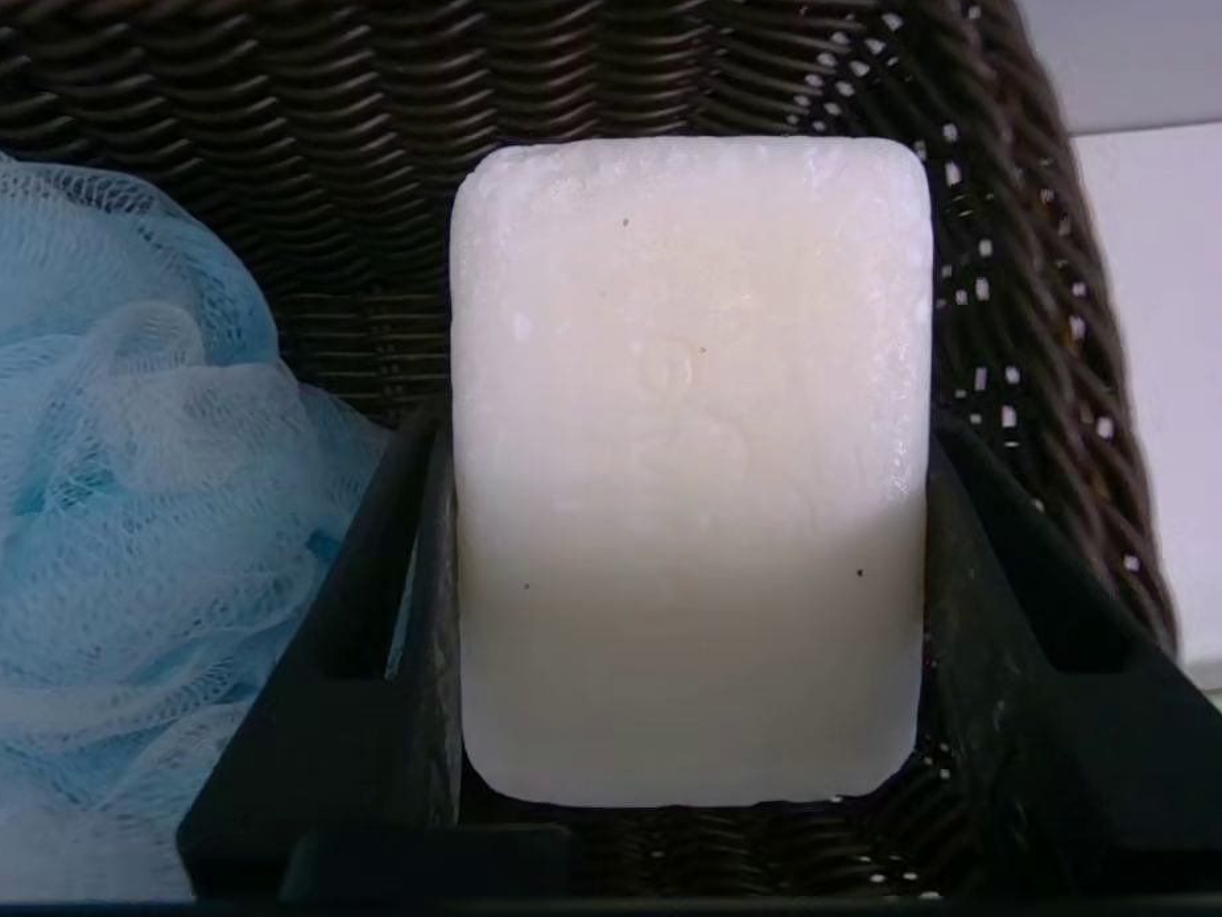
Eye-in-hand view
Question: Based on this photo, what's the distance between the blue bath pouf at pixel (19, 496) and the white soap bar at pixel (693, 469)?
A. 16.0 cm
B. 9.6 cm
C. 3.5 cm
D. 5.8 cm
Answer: B. 9.6 cm

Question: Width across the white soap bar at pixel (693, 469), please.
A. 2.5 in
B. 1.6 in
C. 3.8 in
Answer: A. 2.5 in

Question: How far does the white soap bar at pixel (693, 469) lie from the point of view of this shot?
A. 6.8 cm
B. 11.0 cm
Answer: B. 11.0 cm

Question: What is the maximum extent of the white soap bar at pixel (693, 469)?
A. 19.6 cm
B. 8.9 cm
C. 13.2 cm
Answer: B. 8.9 cm

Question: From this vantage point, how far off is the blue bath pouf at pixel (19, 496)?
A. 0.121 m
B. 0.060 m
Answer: A. 0.121 m

